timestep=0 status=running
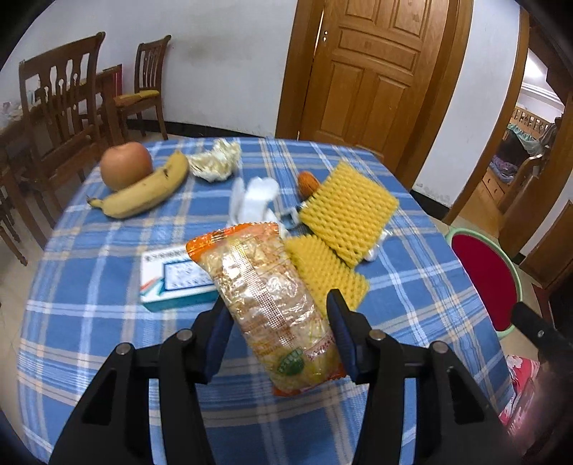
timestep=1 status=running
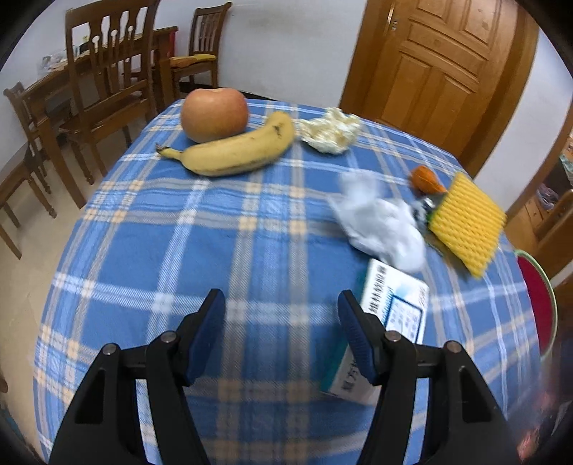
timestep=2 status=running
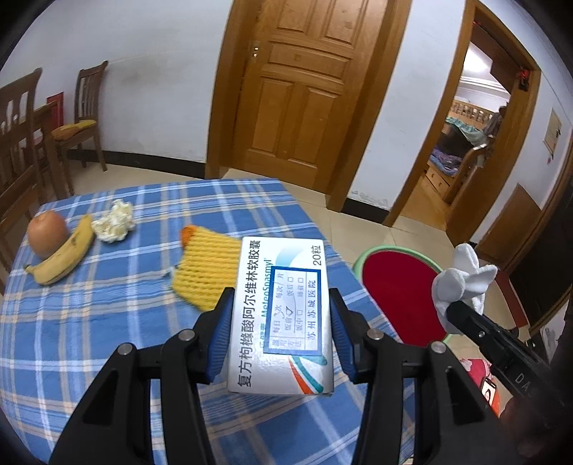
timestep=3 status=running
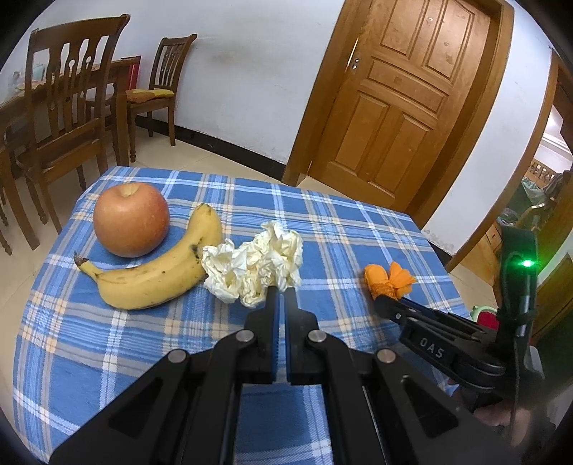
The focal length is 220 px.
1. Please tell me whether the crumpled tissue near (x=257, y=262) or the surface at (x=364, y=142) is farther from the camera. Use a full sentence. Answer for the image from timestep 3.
Between the crumpled tissue near (x=257, y=262) and the surface at (x=364, y=142), the greater distance from the camera belongs to the surface at (x=364, y=142).
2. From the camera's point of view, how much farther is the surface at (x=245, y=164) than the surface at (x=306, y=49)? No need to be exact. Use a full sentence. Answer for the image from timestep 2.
The depth of the surface at (x=245, y=164) exceeds that of the surface at (x=306, y=49) by 58 cm.
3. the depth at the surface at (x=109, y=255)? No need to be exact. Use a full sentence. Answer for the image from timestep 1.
The surface at (x=109, y=255) appears at a camera distance of 13 cm.
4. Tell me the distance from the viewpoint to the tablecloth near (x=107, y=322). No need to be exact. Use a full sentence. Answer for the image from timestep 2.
The tablecloth near (x=107, y=322) has a depth from the camera of 17 cm.
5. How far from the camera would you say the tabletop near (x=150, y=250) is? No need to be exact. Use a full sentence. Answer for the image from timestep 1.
Along the camera's viewing axis, the tabletop near (x=150, y=250) is 13 cm out.
